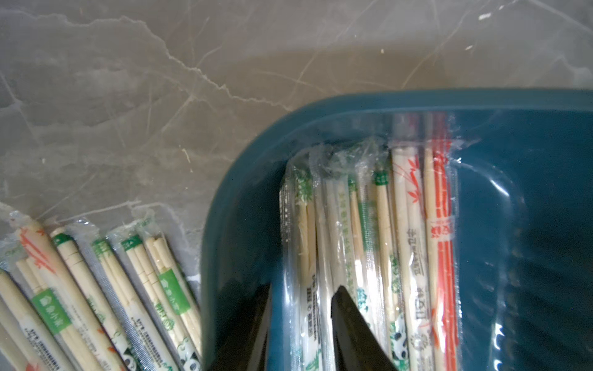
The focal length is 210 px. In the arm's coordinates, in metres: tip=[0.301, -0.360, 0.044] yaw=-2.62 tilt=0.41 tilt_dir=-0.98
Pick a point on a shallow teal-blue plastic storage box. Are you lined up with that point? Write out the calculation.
Shallow teal-blue plastic storage box: pixel (522, 217)
Going straight down, the gripper lands at: (298, 282)
Gap right in the image ~ 0.125 m
Gap up in the image ~ 0.029 m
Image right, in the arm's axes = (cos(yaw), sin(yaw)) = (cos(-2.62), sin(-2.62)) = (-0.867, -0.498)
Image up, in the arm's axes = (-sin(yaw), cos(yaw)) = (0.498, -0.867)
Move = gap right * image right + gap up * image up = 0.125 * (-0.867, -0.498) + 0.029 * (0.498, -0.867) = (-0.094, -0.087) m
Target = tip + move = (0.301, -0.360) + (-0.094, -0.087) = (0.207, -0.447) m
Distance to move = sqrt((-0.094)**2 + (-0.087)**2) = 0.128 m
Lined up (within 0.02 m)? 0.128 >= 0.02, so no
